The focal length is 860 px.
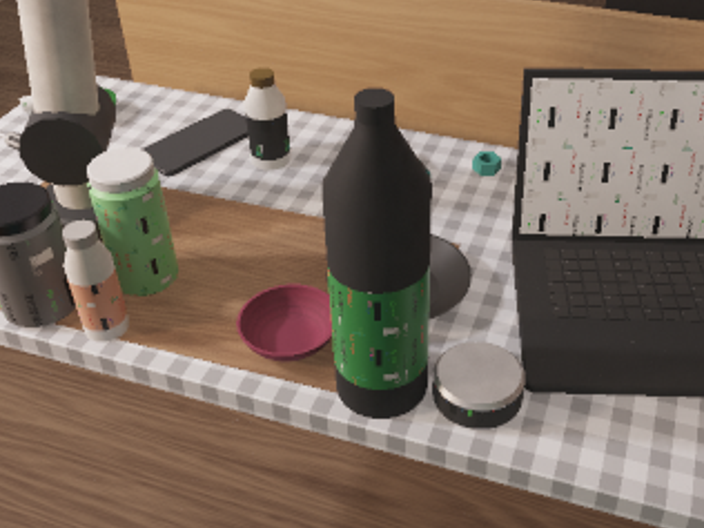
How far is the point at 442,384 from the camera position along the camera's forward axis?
783 mm

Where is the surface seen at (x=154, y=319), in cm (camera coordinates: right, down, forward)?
(-20.4, 5.7, 91.5)

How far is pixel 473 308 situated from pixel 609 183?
0.205 metres

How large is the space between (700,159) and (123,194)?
1.970 feet

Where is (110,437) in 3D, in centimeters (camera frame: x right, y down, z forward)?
(-46.9, 33.8, 173.4)

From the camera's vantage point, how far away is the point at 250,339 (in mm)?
866

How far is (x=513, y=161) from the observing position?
44.01 inches

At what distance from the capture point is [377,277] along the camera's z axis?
68.8cm

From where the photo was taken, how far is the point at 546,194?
0.938 m

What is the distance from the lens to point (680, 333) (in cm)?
84.9

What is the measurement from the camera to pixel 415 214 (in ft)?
2.172

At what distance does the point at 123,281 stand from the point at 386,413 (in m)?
0.325

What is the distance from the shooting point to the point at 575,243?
963 millimetres

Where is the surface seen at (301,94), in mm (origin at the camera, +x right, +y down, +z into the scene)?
(-82, -282, 1425)

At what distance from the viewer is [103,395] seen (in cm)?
181.9
